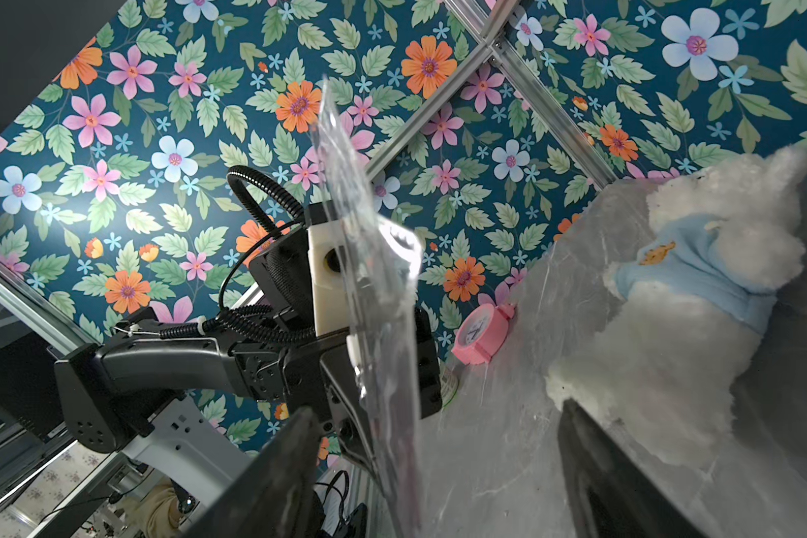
[request] To get the white plush sliding toward the pink clock, which side of it do I hit, left or right, camera view? Answer in JSON.
[reply] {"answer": "right"}
[request] If the white plush and the pink clock were swept leftward together in the camera's view, which of the pink clock or the white plush would be at the back, liable to be bumped from behind? Answer in JSON.
[reply] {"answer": "the white plush"}
[request] Suppose scene points in front of the lens get negative z values. Which object's z is the maximum of the two, the pink clock or the white plush? Answer in JSON.
[reply] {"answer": "the white plush"}
[request] Is the sign of range_to(the pink clock) minus range_to(the white plush) positive or negative? Answer in JSON.
[reply] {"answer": "positive"}
